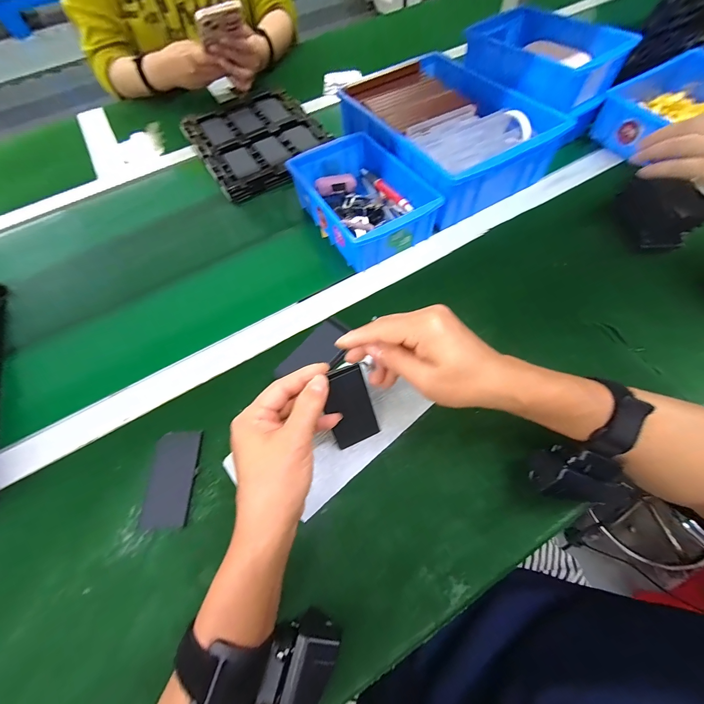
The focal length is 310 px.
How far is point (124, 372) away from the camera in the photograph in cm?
46.8

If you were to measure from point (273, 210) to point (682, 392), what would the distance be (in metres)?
0.58

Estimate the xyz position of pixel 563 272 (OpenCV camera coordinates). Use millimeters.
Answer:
(271, -102, 398)

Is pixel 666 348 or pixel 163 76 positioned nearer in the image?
pixel 666 348

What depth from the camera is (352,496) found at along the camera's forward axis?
28.5 cm

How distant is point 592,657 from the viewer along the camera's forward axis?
0.758ft

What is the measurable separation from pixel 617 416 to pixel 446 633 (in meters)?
0.31

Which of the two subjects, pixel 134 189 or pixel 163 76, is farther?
pixel 163 76

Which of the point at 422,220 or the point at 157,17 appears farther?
the point at 157,17

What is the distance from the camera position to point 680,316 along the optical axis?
346mm

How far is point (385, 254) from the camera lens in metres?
0.41

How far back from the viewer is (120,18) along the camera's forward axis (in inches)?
24.76

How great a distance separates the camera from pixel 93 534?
290 mm

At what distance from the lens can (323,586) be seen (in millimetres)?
252

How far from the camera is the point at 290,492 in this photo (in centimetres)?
21.2

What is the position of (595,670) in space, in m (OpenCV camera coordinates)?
(0.173, 0.227, 0.221)

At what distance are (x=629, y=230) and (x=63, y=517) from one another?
712mm

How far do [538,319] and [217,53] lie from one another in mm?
704

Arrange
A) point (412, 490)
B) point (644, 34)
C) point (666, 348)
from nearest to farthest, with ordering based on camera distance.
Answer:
1. point (412, 490)
2. point (666, 348)
3. point (644, 34)

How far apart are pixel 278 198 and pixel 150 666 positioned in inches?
22.58

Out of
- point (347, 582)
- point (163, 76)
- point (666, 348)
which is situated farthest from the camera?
point (163, 76)

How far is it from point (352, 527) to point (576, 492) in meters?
0.18

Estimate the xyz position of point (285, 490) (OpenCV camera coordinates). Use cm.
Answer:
(-4.5, 9.3, 21.0)
